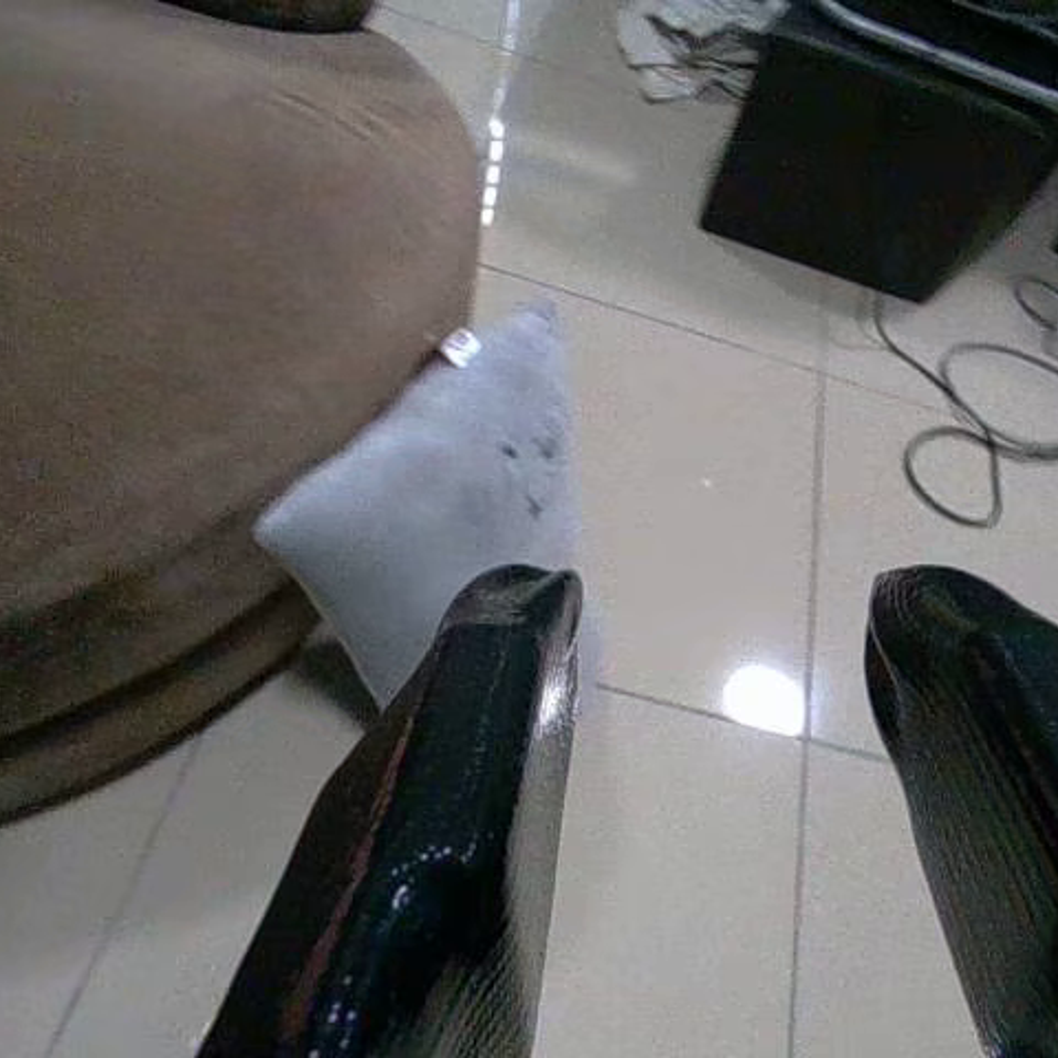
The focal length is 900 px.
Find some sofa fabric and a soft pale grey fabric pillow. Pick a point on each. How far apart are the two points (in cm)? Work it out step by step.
Sofa fabric: at (214, 219), depth ~ 56.7 cm
Soft pale grey fabric pillow: at (455, 486), depth ~ 56.5 cm
Offset in the image plane ~ 22.9 cm
Depth offset = 56.7 - 56.5 = 0.2 cm
Distance = sqrt(offset in the image plane**2 + depth offset**2) = sqrt(22.9**2 + 0.2**2) = 22.9 cm
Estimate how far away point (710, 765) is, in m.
0.855
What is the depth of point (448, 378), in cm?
58.6
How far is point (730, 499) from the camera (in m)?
1.025
